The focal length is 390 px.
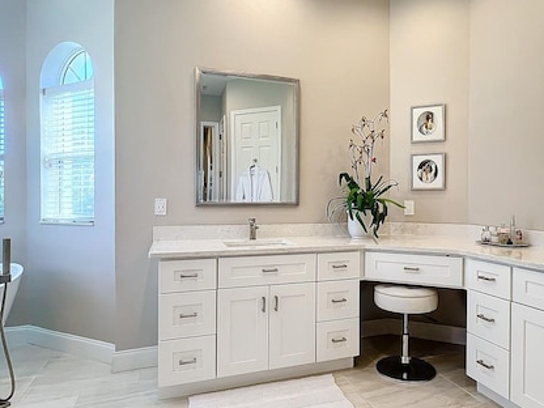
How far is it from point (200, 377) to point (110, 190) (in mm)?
1440

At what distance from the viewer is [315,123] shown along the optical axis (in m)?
3.16

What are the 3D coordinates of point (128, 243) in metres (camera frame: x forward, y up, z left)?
(2.87, -0.28, 0.99)

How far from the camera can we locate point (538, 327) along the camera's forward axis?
1773 mm

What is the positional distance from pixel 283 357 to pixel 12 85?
308 centimetres

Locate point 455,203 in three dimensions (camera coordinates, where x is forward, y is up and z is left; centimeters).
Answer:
(298, 1, -150)

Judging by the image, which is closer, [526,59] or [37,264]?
[526,59]

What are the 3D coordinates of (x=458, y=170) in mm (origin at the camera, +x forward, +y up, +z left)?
(2969, 271, -1522)

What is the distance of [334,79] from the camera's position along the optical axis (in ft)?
10.5

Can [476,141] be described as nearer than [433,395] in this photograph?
No

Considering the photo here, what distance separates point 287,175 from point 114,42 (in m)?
1.53

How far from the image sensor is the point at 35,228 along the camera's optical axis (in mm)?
3410

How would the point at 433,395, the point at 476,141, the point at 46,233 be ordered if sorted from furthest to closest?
the point at 46,233 > the point at 476,141 > the point at 433,395

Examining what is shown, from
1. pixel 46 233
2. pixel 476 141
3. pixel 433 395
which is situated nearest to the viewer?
pixel 433 395

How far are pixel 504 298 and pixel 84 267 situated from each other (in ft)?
9.52

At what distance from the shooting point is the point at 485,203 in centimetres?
275

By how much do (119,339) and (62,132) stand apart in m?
1.72

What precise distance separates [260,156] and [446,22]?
1.88m

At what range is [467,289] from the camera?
7.43ft

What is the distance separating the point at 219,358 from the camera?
7.82 ft

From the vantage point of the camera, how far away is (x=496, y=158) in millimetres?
2656

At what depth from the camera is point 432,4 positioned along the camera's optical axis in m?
3.08

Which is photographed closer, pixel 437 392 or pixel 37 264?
pixel 437 392
